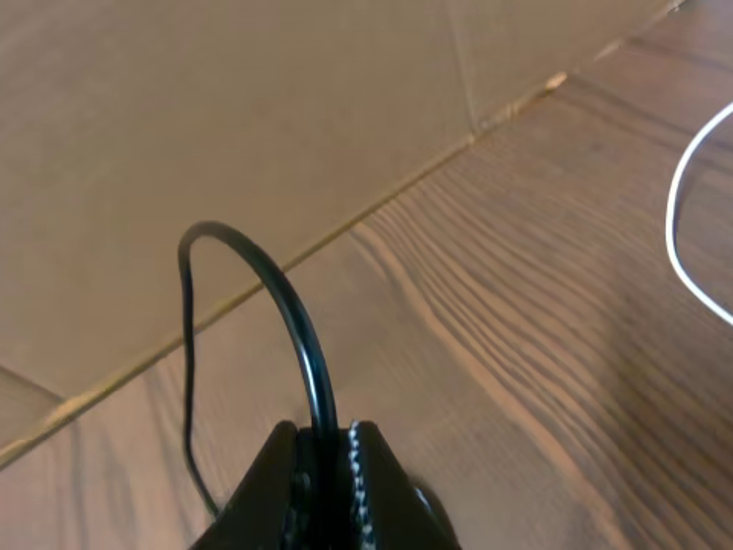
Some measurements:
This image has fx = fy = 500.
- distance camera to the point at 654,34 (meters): 0.41
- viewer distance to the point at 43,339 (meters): 0.31
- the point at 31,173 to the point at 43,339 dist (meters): 0.12
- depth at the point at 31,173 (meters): 0.25
